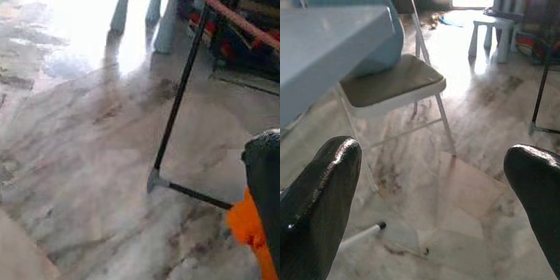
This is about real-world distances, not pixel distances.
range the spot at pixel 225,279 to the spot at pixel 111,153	46.9 centimetres
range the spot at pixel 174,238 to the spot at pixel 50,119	55.0 centimetres
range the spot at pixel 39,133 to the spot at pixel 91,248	43.8 centimetres
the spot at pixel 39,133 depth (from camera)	131.9 centimetres
